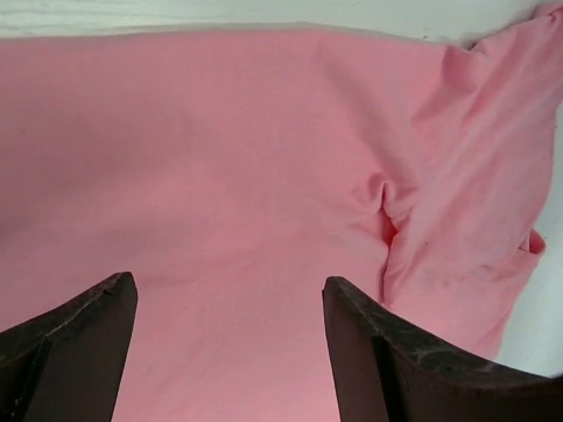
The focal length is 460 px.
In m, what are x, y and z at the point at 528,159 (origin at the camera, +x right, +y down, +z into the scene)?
(0.203, -0.042, 0.395)

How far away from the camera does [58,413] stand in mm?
87

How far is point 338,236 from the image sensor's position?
284mm

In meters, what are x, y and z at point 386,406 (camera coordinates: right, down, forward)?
(0.019, 0.036, 0.084)

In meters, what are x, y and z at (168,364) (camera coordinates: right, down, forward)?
(-0.058, 0.079, 0.227)

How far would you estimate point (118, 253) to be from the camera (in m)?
0.194

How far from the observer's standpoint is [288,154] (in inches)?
9.49

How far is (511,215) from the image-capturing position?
408mm

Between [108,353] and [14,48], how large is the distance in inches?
4.30

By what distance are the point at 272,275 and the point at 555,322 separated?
0.509 meters

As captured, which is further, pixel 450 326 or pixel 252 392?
pixel 450 326

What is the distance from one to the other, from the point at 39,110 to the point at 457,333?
398 millimetres

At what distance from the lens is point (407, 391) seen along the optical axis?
0.240ft

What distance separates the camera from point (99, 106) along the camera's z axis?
0.571 feet

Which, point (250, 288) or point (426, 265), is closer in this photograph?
point (250, 288)

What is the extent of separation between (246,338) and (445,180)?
181 millimetres

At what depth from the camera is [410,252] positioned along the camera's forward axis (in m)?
0.334

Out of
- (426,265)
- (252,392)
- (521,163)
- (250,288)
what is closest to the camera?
(250,288)

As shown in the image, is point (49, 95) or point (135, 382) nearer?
point (49, 95)

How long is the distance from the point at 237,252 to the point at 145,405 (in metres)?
0.092

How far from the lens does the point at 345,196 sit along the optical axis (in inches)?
10.92

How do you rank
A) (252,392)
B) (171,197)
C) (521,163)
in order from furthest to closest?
(521,163), (252,392), (171,197)

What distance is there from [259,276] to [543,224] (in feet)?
1.203
